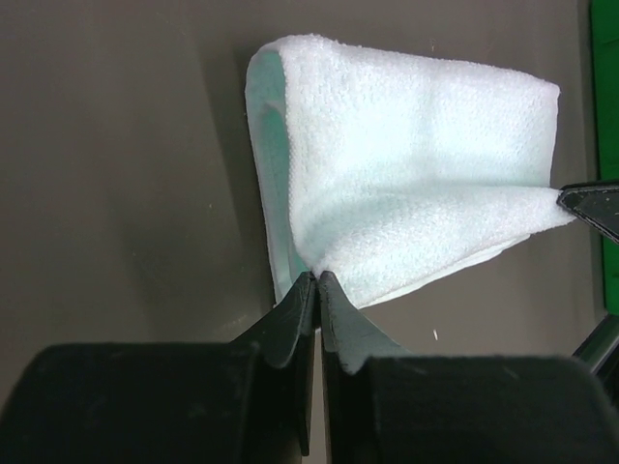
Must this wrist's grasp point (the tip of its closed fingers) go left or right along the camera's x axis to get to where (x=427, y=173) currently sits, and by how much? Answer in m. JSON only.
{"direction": "right", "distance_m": 0.062}

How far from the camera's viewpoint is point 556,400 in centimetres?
3.1

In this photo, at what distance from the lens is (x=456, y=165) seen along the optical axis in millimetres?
226

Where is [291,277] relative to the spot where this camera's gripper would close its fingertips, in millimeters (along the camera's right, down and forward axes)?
(-11, 1, 16)

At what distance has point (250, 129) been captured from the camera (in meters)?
0.162

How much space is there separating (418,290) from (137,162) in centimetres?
17.5

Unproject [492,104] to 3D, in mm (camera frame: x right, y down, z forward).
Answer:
(110, -79, 232)

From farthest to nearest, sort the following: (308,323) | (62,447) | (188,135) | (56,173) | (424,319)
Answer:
1. (424,319)
2. (188,135)
3. (56,173)
4. (308,323)
5. (62,447)

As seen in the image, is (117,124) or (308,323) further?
(117,124)

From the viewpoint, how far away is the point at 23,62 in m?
0.118

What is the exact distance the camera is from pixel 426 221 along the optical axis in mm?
182

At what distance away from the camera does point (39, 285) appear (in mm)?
121

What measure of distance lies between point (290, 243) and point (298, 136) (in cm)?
4.4

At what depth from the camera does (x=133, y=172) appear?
0.137 meters

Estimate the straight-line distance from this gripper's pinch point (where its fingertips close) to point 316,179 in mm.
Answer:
43

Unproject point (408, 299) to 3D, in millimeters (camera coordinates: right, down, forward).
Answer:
(58, 41, 232)

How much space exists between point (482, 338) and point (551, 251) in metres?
0.133

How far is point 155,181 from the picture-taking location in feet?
0.466

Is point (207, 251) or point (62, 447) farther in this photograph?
point (207, 251)

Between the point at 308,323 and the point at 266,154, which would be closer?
the point at 308,323

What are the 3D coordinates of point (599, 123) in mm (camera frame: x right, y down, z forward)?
(308, -119, 404)

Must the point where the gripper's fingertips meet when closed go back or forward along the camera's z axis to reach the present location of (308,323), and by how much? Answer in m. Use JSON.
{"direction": "back", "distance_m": 0.056}

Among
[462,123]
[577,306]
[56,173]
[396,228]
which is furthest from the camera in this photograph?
[577,306]

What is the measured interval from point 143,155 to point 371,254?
3.88 inches

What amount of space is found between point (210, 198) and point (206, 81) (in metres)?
0.047

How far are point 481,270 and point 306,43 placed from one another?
0.689ft

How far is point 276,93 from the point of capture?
0.148 meters
